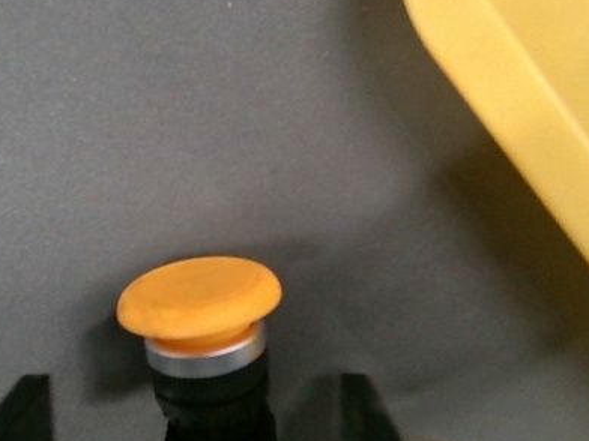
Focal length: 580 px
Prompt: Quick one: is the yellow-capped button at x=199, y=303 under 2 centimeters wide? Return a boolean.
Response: false

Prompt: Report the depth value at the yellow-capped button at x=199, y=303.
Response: 12.9 centimeters

